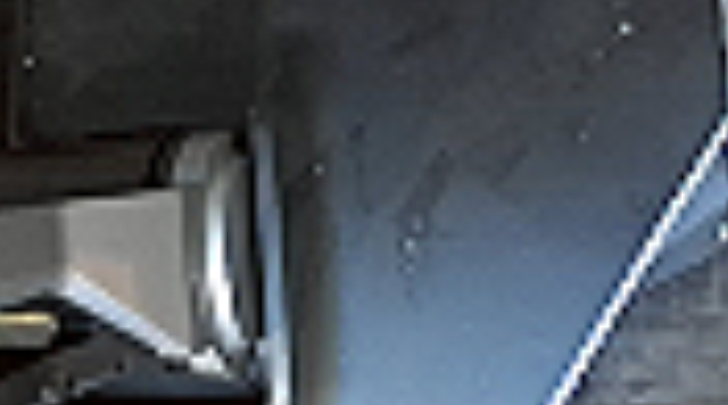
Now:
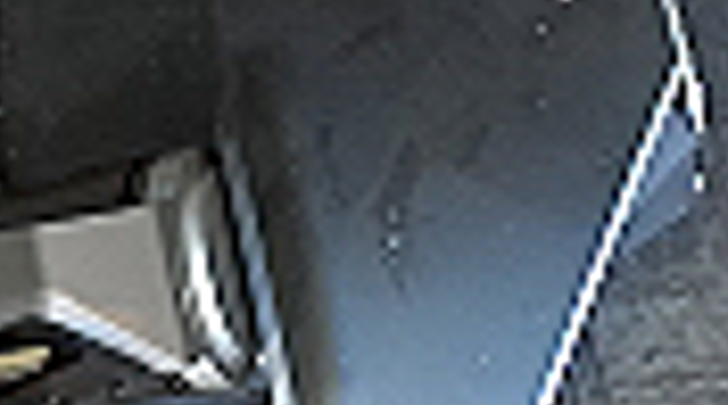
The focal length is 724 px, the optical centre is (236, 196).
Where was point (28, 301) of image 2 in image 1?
[48, 278]
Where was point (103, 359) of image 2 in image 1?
[114, 342]
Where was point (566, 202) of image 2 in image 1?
[594, 235]
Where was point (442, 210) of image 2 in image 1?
[466, 227]
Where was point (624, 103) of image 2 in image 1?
[669, 145]
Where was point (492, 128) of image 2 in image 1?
[529, 151]
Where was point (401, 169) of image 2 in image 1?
[431, 179]
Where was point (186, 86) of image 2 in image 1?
[222, 62]
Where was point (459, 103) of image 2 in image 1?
[499, 121]
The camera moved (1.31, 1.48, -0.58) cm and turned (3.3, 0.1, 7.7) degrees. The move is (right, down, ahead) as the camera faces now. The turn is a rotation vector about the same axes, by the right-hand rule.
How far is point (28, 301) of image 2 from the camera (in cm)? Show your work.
In image 1: (48, 278)
Lens distortion: small
With the camera's turn undone = (48, 278) rotated by (-3.3, -0.1, -7.7) degrees = (61, 345)
Parallax in y = 345 - 301 = 44 px
Pixels from centre = 345 - 196 = 149 px
Depth = (focal length * move down - pixels from centre * move ahead) / parallax = (724 * 1.48 - 149 * (-0.58)) / 44 = (1071.52 - (-86.42)) / 44 = 1157.94 / 44 = 26.3 cm
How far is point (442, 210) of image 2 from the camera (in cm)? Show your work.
In image 1: (466, 227)
Lens distortion: small
With the camera's turn undone = (466, 227) rotated by (-3.3, -0.1, -7.7) degrees = (470, 238)
Parallax in x = 470 - 442 = 28 px
Pixels from centre = 470 - 236 = 234 px
Depth = (focal length * move right - pixels from centre * move ahead) / parallax = (724 * 1.31 - 234 * (-0.58)) / 28 = (948.44 - (-135.72)) / 28 = 1084.16 / 28 = 38.7 cm
